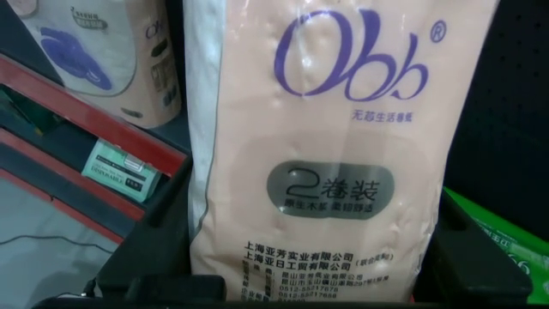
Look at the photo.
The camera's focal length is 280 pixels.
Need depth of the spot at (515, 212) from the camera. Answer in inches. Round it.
about 17in
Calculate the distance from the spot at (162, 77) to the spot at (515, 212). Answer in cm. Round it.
about 53cm
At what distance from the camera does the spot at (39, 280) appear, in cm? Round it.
about 101cm
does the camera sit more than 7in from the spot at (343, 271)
no
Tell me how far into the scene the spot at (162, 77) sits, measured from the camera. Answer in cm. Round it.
about 31cm
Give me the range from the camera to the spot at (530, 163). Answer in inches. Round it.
about 18in
